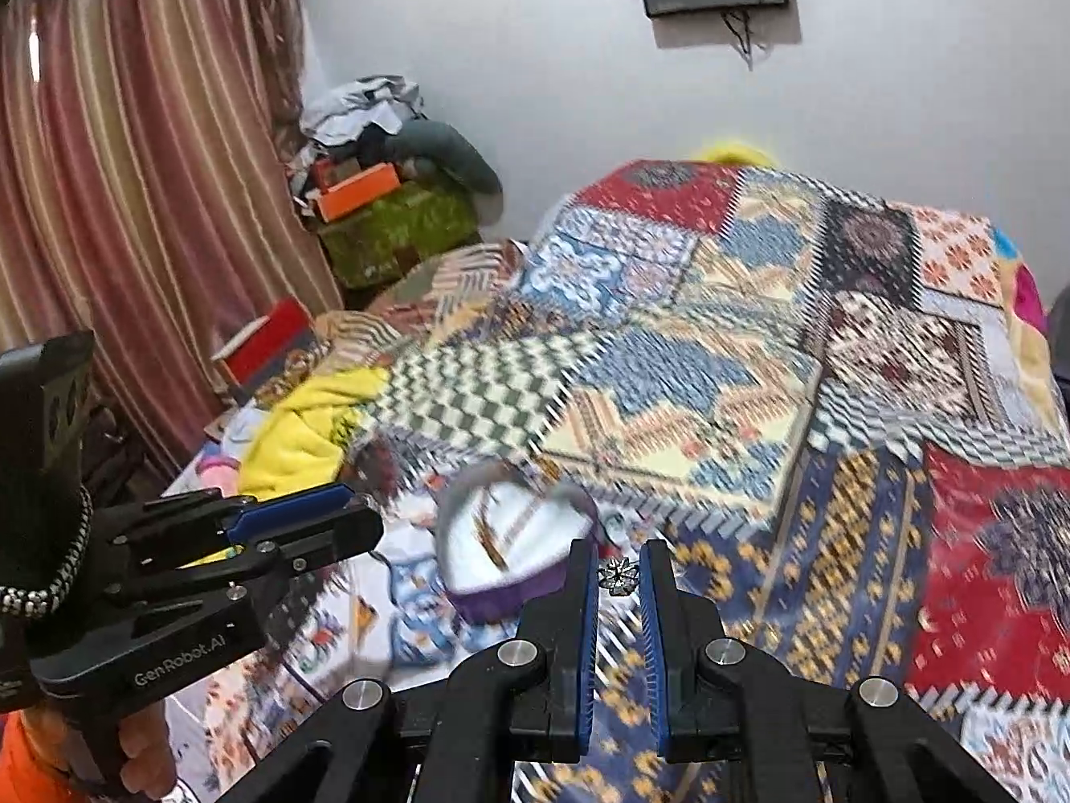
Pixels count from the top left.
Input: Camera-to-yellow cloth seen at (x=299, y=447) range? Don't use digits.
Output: five hundred twenty-four millimetres
